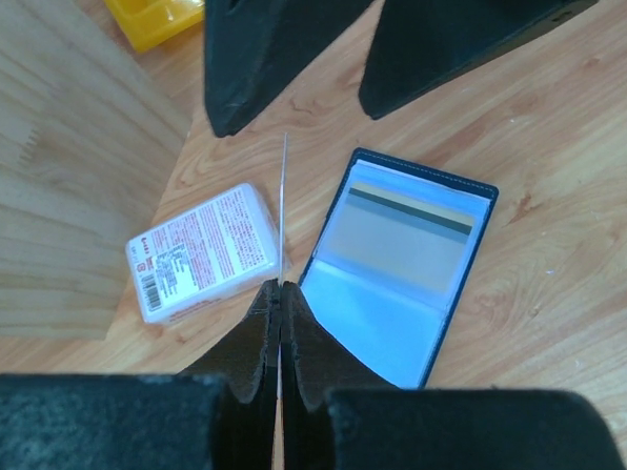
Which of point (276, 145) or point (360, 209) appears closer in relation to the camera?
point (360, 209)

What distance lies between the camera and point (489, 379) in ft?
0.935

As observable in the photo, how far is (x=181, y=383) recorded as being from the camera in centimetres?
3.3

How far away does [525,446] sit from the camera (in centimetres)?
3.2

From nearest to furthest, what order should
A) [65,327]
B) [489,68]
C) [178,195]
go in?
1. [65,327]
2. [489,68]
3. [178,195]

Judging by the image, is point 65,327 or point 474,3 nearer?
point 474,3

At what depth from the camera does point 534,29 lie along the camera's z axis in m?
0.140

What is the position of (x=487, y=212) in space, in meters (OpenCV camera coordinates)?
(0.112, -0.014, 0.300)

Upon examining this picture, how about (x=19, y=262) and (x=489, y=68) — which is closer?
(x=19, y=262)

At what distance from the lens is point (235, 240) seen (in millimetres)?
317

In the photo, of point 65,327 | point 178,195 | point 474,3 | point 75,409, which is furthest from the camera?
point 178,195

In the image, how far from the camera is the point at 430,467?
0.030 metres

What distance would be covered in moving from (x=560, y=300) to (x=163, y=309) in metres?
0.260

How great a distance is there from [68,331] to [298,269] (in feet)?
0.565

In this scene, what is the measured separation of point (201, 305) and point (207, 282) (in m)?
0.023

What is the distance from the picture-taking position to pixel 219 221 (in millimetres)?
324

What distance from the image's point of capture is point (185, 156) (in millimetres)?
379

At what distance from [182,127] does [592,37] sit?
0.309 m

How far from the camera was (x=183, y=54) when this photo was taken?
40.6 cm

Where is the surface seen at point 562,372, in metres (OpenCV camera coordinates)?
(0.147, 0.082, 0.277)

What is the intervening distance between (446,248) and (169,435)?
0.285 metres

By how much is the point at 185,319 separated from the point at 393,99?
9.47 inches

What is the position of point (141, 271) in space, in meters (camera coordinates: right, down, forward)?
(-0.128, 0.027, 0.329)
